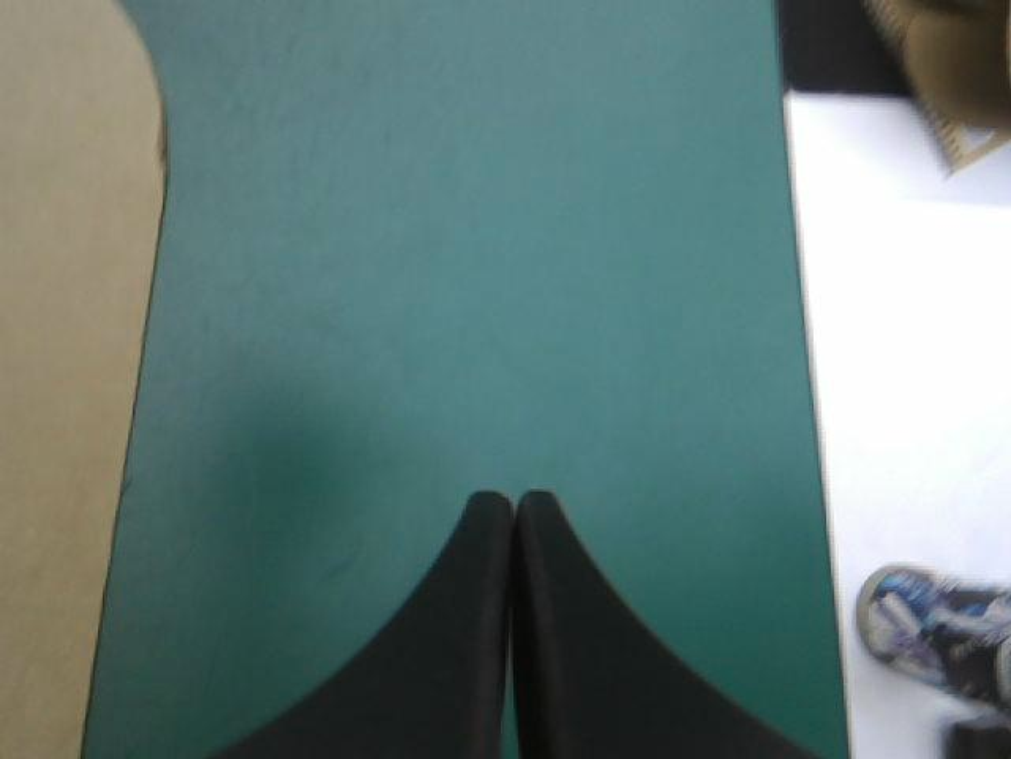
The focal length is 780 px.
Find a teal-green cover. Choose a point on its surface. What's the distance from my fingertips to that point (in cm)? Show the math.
Where the fingertips would meet: at (512, 548), depth ≈ 12.2 cm
Teal-green cover: at (476, 249), depth ≈ 35.6 cm
Forward = object depth - fingertip depth = 35.6 - 12.2 = 23.4 cm
Right of the fingertips ≈ -1.4 cm
Down from the fingertips ≈ -7.5 cm
Total distance = √(forward² + right² + down²) = √(23.4² + (-1.4)² + (-7.5)²) = 24.6 cm
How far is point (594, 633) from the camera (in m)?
0.080
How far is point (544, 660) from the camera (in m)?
0.076
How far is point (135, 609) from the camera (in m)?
0.301
